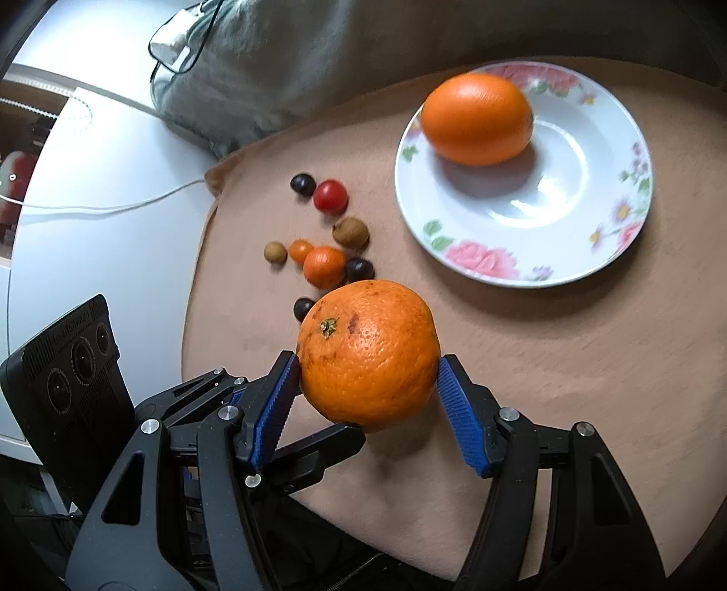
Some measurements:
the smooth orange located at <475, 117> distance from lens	13.2 cm
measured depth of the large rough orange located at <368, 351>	10.5 cm
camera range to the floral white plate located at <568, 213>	13.5 cm
